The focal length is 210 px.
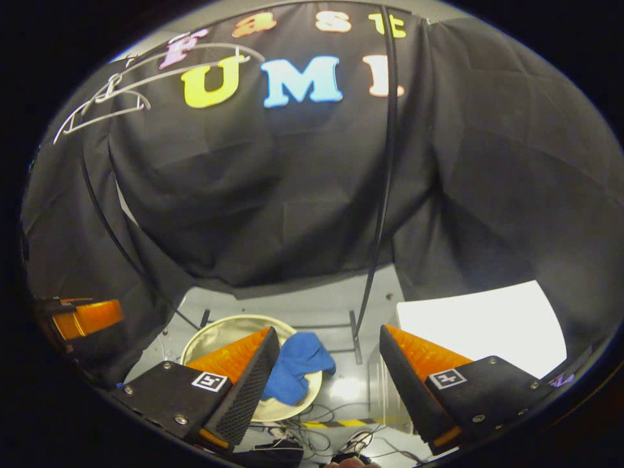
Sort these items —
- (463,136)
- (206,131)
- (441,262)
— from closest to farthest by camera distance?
(463,136)
(206,131)
(441,262)

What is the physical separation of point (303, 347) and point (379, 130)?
981 mm

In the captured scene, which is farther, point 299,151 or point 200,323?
point 200,323

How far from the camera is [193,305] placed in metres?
1.142

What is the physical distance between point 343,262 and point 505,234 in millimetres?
882

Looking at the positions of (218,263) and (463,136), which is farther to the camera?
(218,263)

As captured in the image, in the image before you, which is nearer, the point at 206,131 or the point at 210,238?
the point at 206,131

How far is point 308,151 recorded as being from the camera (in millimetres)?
844

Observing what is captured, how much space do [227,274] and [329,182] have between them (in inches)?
31.08

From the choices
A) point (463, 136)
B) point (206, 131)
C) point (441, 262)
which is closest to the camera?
point (463, 136)

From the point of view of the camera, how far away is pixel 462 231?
72.2 centimetres

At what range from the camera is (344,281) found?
3.941 ft

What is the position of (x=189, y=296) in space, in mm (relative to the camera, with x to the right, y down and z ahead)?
(-854, 477, 1192)

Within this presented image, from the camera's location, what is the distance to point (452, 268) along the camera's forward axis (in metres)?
0.854

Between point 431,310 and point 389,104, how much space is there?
0.483 metres

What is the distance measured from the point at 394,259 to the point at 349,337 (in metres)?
0.641

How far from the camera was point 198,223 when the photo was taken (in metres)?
0.946

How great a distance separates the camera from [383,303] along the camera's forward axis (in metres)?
1.038

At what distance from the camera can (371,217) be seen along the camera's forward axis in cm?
104.9

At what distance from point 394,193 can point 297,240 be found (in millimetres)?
559

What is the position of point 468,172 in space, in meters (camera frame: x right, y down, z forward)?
(0.588, -0.273, 0.590)

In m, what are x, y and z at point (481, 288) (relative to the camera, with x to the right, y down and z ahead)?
(0.696, 0.254, 0.621)

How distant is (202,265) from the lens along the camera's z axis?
3.602 feet
